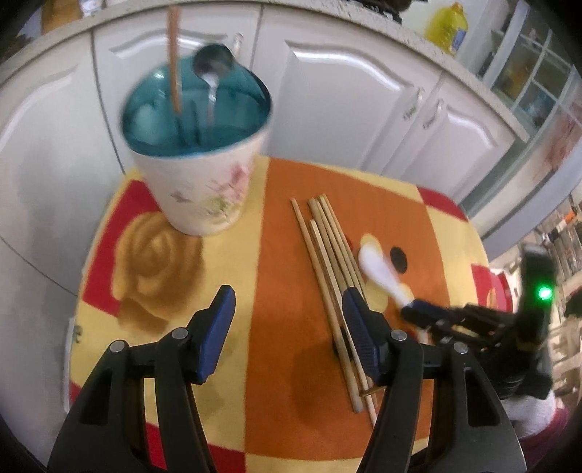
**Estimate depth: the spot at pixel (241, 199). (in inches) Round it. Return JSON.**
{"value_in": 8}

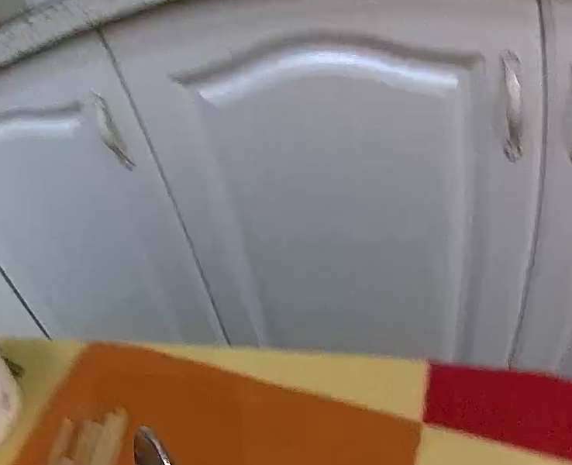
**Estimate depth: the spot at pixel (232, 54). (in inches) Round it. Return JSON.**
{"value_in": 19}

